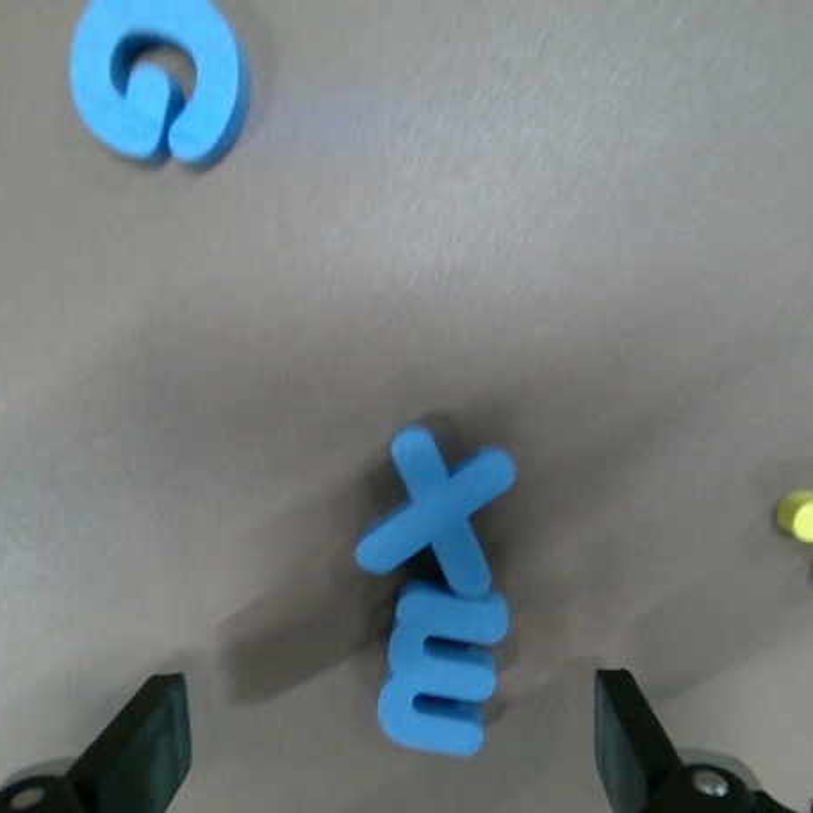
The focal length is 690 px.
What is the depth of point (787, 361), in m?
0.14
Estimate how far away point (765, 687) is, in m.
0.16
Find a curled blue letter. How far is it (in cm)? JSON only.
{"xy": [136, 111], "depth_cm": 12.8}
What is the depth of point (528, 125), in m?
0.13
